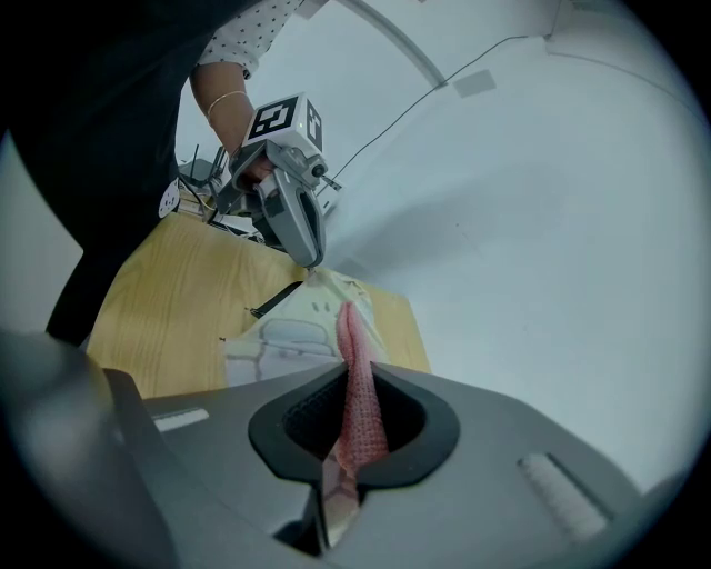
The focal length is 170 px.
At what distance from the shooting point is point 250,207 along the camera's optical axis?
0.176 m

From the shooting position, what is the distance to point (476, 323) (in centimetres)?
34.2

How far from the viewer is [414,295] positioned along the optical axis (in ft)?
1.645

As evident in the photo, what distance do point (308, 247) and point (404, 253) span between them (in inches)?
18.35

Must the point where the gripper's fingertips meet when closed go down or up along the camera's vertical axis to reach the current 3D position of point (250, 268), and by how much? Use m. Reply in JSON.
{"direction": "up", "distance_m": 0.072}

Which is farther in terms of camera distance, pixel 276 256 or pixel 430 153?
pixel 430 153

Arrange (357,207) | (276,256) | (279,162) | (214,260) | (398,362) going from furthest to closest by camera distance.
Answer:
(357,207) > (398,362) > (276,256) > (214,260) > (279,162)

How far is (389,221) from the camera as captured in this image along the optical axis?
0.667 m

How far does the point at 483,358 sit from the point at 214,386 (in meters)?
0.475

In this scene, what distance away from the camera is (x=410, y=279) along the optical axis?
0.528 metres

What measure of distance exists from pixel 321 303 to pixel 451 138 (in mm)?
799

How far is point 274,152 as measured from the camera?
0.133 metres

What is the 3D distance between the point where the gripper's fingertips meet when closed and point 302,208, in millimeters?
153

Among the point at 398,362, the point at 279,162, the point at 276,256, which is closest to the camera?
the point at 279,162

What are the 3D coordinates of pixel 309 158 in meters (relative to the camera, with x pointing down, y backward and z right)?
(-0.150, -0.175, -0.059)

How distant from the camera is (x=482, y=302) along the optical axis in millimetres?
342

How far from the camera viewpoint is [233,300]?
0.192 m

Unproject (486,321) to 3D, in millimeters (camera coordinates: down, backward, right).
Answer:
(95, -325, 297)

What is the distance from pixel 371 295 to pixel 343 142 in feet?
2.687

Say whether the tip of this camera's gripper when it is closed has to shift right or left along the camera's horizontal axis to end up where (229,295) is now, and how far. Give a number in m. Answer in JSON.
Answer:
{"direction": "left", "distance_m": 0.163}

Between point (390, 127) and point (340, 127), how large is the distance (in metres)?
0.256

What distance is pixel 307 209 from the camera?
20.1cm

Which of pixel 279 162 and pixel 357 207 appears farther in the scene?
pixel 357 207

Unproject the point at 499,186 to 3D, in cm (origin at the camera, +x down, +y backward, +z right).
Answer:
(-27.0, -35.4, 40.7)

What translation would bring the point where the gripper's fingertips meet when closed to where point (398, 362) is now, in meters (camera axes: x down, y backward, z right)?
(0.124, -0.226, 0.095)

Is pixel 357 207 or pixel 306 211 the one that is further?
pixel 357 207

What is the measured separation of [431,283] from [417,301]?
0.229 feet
